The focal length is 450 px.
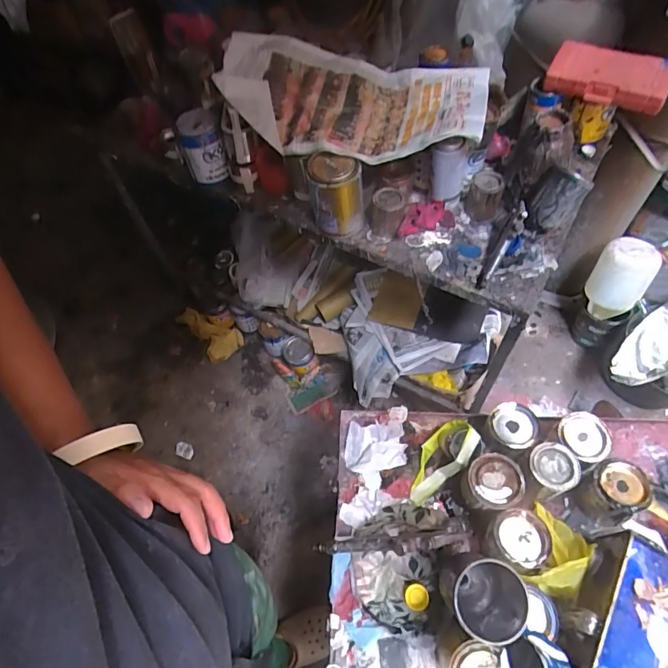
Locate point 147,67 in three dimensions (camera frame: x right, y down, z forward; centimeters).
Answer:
(-45.8, -65.3, 110.9)

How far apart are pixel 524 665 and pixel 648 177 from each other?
1294 mm

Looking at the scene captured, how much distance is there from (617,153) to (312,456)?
1205 millimetres

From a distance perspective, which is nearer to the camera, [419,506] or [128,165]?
[419,506]

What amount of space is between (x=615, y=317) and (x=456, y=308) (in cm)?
58.9

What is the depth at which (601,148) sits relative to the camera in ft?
3.407

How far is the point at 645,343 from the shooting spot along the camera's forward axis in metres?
1.336

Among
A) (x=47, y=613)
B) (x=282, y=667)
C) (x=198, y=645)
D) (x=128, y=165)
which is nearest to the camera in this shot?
(x=47, y=613)

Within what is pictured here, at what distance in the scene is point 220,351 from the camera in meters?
1.666

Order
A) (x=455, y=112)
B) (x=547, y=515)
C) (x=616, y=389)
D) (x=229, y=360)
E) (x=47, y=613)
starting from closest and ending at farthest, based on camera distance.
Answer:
(x=47, y=613)
(x=547, y=515)
(x=455, y=112)
(x=616, y=389)
(x=229, y=360)

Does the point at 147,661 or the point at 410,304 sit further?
the point at 410,304

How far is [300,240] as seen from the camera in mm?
1474

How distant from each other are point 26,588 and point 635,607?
0.590 m

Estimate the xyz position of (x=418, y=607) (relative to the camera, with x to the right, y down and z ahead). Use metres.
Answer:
(0.111, 0.360, 0.598)

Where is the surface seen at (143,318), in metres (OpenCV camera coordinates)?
(-0.723, -0.059, 1.716)

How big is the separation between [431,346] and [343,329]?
27.4 cm

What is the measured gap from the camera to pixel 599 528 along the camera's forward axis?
0.650m

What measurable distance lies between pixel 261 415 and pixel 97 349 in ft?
2.437

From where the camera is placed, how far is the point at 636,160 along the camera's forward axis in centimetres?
120.6

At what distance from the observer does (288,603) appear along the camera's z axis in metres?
1.250

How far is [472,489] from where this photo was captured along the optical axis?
621 mm

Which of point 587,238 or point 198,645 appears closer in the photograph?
point 198,645

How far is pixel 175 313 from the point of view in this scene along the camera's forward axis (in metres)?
1.734
